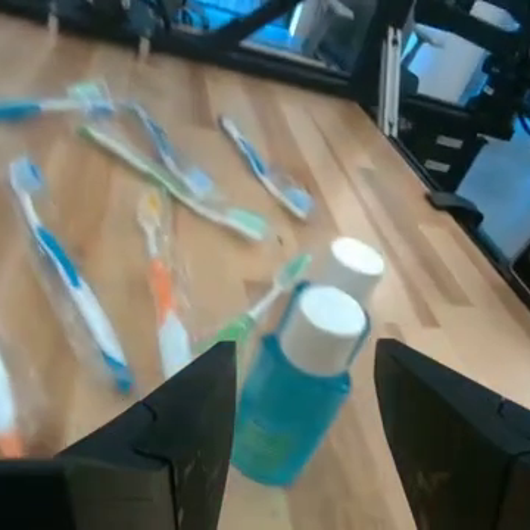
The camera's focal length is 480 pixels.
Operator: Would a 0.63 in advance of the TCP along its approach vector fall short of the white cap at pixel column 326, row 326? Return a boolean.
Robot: true
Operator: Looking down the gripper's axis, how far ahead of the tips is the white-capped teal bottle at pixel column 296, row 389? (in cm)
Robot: Approx. 4.0 cm.
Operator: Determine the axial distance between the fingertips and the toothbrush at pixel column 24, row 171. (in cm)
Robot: Something like 20.7 cm.
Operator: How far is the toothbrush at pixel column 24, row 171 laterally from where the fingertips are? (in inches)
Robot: Close to 6.5 in to the left.
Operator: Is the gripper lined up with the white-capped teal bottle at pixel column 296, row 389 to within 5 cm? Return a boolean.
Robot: true
